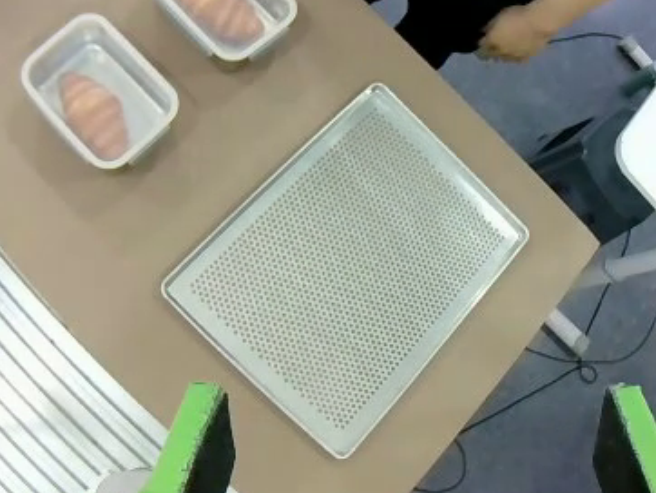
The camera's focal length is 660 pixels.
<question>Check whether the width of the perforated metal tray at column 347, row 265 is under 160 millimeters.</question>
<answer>no</answer>
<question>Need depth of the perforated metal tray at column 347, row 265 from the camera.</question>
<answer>827 millimeters</answer>
